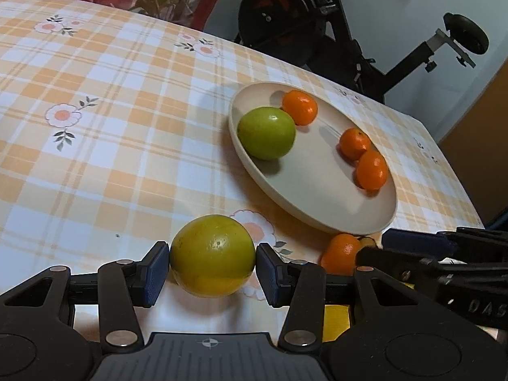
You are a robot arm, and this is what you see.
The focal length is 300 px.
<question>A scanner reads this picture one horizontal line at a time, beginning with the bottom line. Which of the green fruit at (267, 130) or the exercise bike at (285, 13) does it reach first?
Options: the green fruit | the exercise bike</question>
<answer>the green fruit</answer>
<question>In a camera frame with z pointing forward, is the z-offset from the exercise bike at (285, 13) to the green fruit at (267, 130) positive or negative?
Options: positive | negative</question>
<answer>negative</answer>
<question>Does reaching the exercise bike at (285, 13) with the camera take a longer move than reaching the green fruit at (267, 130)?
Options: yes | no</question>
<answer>yes</answer>
